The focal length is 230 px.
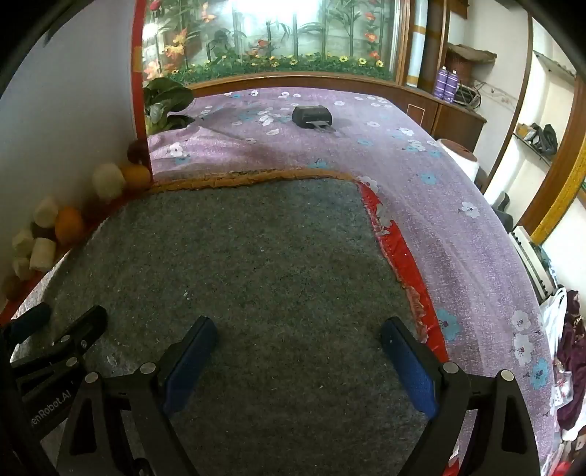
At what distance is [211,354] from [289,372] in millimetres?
42

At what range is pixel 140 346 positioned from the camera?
0.10m

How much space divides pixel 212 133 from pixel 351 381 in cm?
30.1

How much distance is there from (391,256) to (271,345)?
9.4 centimetres

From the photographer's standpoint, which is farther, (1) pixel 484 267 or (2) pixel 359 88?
(2) pixel 359 88

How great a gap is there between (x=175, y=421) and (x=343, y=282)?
12.5cm

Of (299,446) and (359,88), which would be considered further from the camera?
(359,88)

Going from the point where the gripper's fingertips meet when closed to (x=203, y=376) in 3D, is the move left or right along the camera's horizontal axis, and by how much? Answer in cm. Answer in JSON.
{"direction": "left", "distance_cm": 4.9}

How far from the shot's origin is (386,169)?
0.22m

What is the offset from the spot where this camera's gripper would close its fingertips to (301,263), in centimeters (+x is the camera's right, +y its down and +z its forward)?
(0.2, -3.5, 1.1)

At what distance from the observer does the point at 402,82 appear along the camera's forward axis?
2.930ft

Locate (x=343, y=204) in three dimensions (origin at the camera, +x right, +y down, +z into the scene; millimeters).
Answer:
(36, -43, 166)

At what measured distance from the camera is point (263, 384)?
0.10 meters

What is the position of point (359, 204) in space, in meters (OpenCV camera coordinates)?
(0.048, -0.042, 0.163)

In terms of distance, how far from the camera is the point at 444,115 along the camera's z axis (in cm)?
89.0

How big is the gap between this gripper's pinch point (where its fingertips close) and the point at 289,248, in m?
0.05

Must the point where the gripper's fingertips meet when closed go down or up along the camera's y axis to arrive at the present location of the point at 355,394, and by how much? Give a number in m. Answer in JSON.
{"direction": "down", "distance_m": 0.030}

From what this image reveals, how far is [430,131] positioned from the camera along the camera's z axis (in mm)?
1015

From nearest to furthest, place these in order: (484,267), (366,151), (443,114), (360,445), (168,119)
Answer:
1. (360,445)
2. (484,267)
3. (366,151)
4. (168,119)
5. (443,114)

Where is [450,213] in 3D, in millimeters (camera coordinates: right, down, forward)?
(149, -45, 177)

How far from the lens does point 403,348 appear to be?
8.6cm

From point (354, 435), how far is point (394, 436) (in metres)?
0.02

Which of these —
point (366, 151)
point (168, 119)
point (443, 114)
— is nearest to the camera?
point (366, 151)

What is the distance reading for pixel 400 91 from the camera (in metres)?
0.92

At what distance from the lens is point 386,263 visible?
5.42 inches

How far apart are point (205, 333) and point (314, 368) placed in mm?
56

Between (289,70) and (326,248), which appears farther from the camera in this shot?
(289,70)
